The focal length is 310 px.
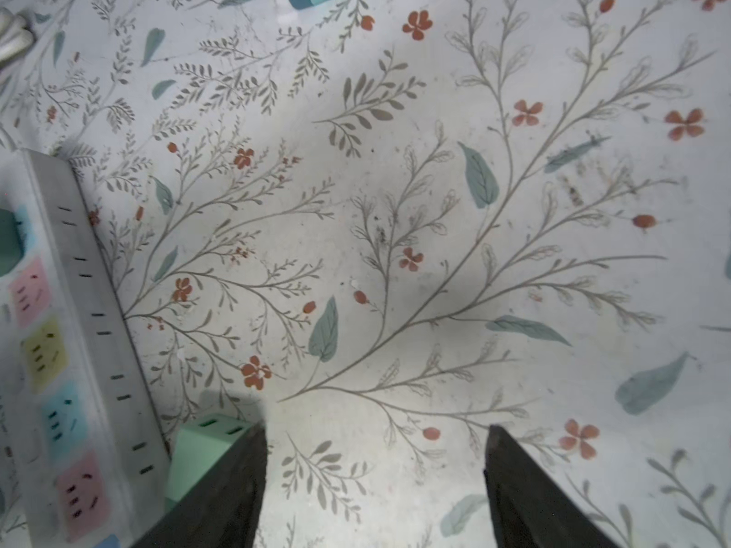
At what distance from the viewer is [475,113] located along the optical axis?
0.506 ft

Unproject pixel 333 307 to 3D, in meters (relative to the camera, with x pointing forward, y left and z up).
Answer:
(0.171, 0.018, -0.017)

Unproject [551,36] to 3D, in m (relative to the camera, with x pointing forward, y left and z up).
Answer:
(0.145, -0.092, 0.109)

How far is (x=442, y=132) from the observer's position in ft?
0.522

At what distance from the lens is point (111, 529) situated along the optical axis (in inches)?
6.63

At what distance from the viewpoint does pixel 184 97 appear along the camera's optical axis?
0.732ft

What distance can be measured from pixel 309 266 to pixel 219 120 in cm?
11.9

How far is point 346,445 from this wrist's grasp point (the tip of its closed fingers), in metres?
0.076

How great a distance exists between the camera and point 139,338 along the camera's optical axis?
0.215m

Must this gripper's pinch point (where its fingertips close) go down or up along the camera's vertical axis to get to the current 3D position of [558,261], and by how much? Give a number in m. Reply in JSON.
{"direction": "up", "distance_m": 0.054}

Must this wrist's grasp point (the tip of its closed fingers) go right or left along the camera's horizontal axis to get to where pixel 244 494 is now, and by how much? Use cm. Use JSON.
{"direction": "left", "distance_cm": 3.0}

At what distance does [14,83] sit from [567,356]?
1.619 feet

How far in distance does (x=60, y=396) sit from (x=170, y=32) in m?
0.246

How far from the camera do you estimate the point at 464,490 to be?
0.463 ft

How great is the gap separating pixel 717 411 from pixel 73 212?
0.378 meters

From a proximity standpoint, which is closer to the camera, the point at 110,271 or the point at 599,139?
the point at 599,139

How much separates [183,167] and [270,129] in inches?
2.80

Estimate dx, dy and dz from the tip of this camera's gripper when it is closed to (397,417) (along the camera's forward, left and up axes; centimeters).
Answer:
(5.9, -1.4, -1.8)

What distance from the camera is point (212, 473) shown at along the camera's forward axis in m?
0.073

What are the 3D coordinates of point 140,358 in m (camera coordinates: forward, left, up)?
(0.213, 0.150, -0.053)

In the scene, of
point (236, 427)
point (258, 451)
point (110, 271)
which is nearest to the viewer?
point (258, 451)

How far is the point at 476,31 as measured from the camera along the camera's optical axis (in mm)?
157

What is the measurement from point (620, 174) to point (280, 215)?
17.4 cm

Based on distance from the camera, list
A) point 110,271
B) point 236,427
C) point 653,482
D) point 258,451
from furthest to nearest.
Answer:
1. point 110,271
2. point 236,427
3. point 653,482
4. point 258,451

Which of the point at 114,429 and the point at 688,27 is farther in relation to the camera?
the point at 114,429

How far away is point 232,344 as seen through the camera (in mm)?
190
